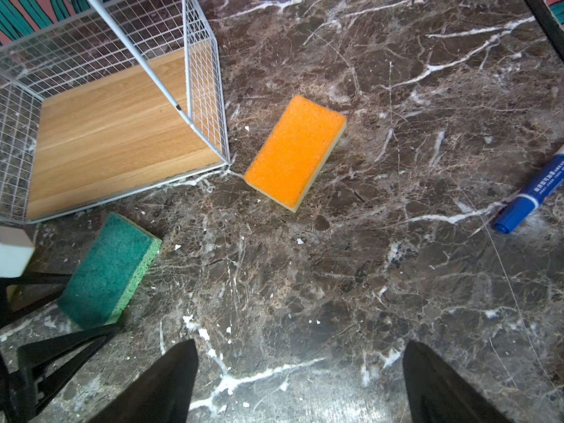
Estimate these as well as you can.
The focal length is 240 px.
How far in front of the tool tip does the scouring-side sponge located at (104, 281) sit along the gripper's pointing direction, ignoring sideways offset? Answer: In the gripper's forward direction, the gap from the tips to the scouring-side sponge located at (104, 281) measures 15.1 centimeters.
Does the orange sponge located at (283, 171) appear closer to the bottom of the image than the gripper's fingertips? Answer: No.
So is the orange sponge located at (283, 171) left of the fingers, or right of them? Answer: With the gripper as reference, the orange sponge located at (283, 171) sits to the left.
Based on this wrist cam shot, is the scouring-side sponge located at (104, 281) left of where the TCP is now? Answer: Yes
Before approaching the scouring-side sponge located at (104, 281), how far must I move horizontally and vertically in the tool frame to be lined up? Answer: The in-plane displacement from the gripper axis to the scouring-side sponge located at (104, 281) amounts to 21.6 centimeters left and 9.2 centimeters down.
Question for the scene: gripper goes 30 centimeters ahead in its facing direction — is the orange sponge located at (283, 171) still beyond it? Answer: No
